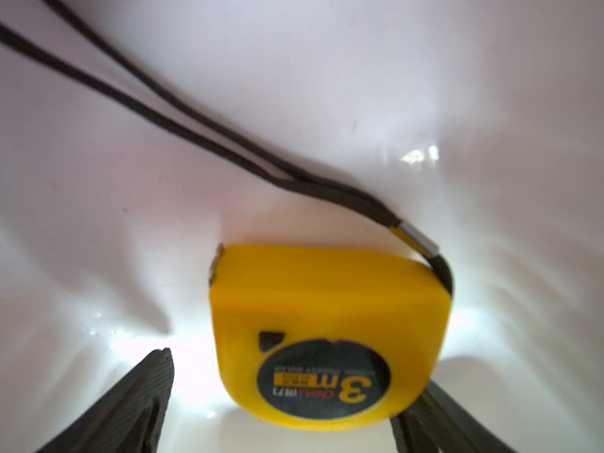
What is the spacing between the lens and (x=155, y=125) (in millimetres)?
54

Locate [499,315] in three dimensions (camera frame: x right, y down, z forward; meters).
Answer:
(0.071, 0.030, 0.100)

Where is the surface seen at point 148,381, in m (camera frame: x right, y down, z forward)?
(-0.047, 0.045, 0.075)

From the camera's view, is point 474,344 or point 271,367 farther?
point 474,344

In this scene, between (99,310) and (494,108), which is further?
(99,310)

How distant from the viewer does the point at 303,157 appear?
0.062 m

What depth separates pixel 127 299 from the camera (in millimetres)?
87

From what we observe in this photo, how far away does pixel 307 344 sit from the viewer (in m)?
0.064

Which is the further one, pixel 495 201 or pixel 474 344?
pixel 474 344

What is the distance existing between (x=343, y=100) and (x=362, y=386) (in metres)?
0.067

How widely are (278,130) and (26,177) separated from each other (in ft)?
0.219

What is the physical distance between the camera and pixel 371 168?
6.4cm

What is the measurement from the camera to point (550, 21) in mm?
48

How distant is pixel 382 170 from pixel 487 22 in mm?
30

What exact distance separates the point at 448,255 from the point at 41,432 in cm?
14.8

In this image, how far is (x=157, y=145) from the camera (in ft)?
0.189

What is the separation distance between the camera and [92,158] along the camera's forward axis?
0.190ft
